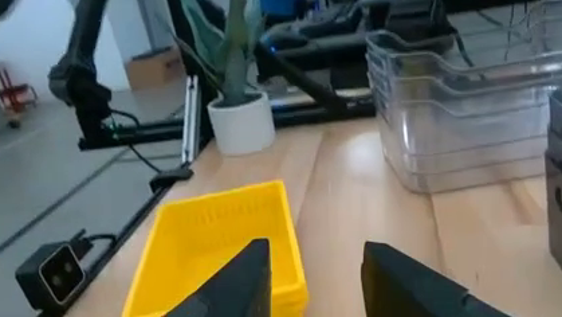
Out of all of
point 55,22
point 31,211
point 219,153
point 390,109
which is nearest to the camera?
point 390,109

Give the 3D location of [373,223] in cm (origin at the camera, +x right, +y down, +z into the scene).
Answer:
(9.1, 6.4, 42.3)

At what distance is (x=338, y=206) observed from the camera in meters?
0.466

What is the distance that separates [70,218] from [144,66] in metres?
1.993

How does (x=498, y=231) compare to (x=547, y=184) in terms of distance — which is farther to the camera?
(x=498, y=231)

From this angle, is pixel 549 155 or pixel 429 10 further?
pixel 429 10

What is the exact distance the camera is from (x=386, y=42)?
1.768ft

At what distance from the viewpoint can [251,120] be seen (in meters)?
0.655

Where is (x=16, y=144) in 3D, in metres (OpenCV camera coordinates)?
(-2.584, -0.135, 4.235)

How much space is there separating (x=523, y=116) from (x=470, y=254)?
0.164 m

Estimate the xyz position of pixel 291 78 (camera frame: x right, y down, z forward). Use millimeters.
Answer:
(18, -128, 711)

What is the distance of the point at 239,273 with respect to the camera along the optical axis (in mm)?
83

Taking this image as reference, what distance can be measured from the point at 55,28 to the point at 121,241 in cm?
428.4

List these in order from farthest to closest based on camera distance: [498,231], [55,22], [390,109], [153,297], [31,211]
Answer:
[55,22] → [31,211] → [390,109] → [498,231] → [153,297]

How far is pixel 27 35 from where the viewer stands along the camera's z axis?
4.070 metres

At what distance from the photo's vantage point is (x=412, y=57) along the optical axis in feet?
1.327

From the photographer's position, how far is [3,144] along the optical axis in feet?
14.221

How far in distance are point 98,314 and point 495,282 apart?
1.073 feet

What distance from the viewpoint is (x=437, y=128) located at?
430 millimetres

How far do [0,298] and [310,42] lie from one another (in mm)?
1861

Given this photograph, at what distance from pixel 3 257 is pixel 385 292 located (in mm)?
2743

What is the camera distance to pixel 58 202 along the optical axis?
2816 millimetres
